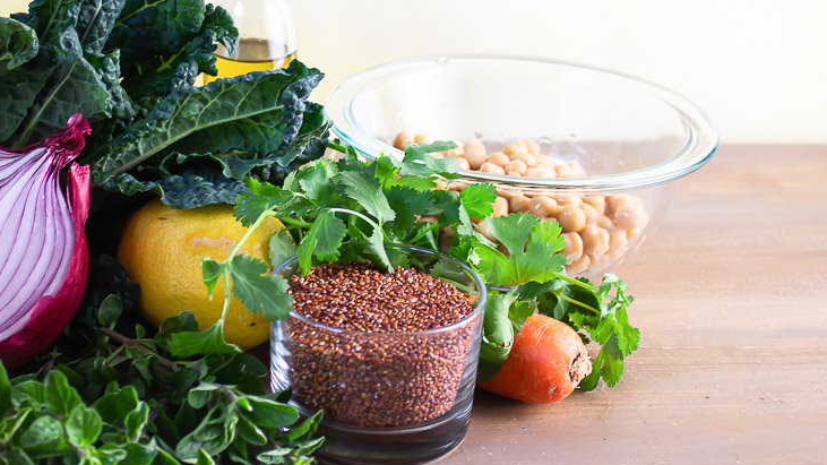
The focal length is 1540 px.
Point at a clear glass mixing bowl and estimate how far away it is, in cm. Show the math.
Position in the image: (549, 118)
Edge pixels: (342, 84), (695, 169)
Size in pixels = √((695 − 342)² + (169 − 84)²) = 363 px
Actual size ≈ 18.5 cm
Depth = focal length × actual size / size in pixels = 1540 × 18.5 / 363 = 78.5 cm
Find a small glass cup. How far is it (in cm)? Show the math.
Position in the image: (385, 378)
Edge pixels: (292, 403), (480, 351)
Size in pixels = √((480 − 292)² + (403 − 351)²) = 195 px
Actual size ≈ 7.2 cm
Depth = focal length × actual size / size in pixels = 1540 × 7.2 / 195 = 56.9 cm
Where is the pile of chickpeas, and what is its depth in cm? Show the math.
Position in the image: (573, 213)
Edge pixels: (403, 131), (629, 242)
Size in pixels = √((629 − 403)² + (242 − 131)²) = 252 px
Actual size ≈ 11.3 cm
Depth = focal length × actual size / size in pixels = 1540 × 11.3 / 252 = 69.1 cm
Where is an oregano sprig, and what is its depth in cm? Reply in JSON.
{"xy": [129, 442], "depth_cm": 53.6}
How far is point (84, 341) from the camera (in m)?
0.650
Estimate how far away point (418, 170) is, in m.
0.622
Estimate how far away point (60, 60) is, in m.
0.630
